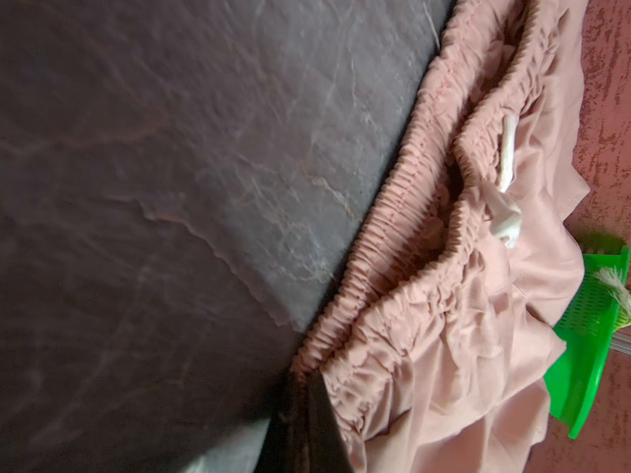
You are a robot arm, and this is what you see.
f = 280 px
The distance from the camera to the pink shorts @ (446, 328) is 0.134 meters.
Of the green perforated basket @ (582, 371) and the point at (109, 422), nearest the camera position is the point at (109, 422).
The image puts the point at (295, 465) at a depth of 0.073 meters.
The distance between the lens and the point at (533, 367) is 0.233 meters.
